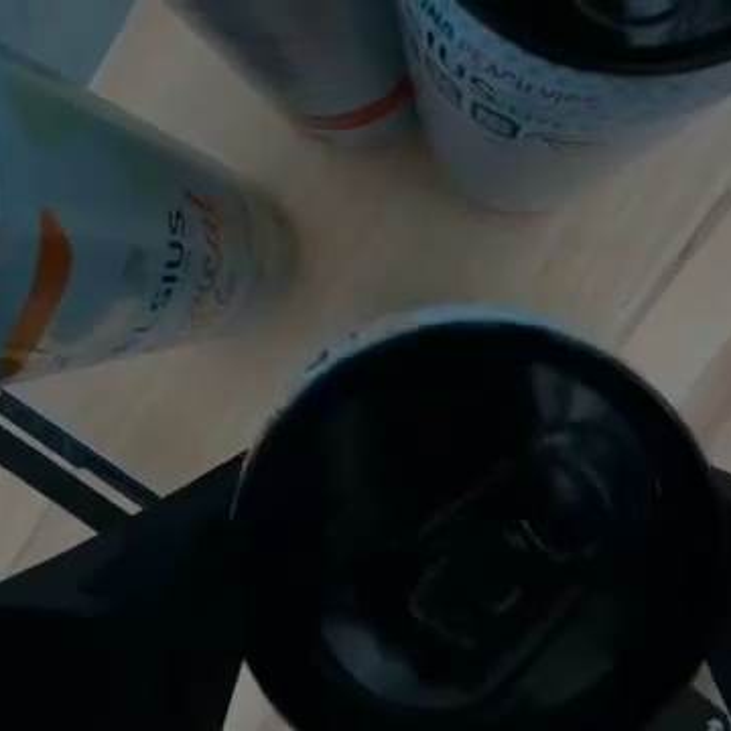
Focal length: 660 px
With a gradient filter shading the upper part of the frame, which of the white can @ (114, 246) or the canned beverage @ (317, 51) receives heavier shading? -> The canned beverage.
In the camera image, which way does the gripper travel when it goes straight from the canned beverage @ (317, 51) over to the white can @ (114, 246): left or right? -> Left.
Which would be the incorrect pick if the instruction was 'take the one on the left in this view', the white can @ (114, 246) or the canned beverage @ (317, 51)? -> The canned beverage.
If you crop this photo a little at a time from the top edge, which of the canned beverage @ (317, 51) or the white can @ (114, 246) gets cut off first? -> The canned beverage.
